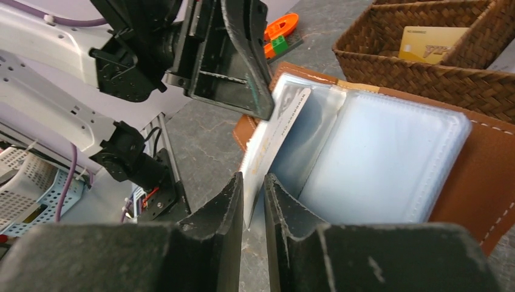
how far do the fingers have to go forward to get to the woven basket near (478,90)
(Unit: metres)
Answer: 0.107
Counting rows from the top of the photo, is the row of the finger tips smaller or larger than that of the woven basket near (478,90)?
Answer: larger
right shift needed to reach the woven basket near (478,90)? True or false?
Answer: true
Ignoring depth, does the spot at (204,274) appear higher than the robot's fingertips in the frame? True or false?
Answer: false
